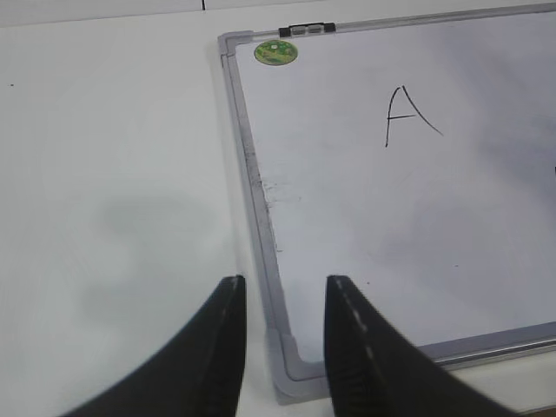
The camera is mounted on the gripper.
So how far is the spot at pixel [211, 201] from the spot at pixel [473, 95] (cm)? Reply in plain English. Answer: Straight-line distance, the spot at pixel [211, 201] to the spot at pixel [473, 95]: 31.5 cm.
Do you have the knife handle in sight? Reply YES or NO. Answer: NO
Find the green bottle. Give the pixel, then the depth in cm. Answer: I can't see the green bottle here.
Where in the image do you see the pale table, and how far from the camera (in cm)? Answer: [103, 175], 41.3 cm
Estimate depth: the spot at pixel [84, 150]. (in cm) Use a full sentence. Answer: The camera is separated from the spot at pixel [84, 150] by 43.3 cm.
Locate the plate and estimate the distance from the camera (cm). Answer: This photo doesn't show any plate.
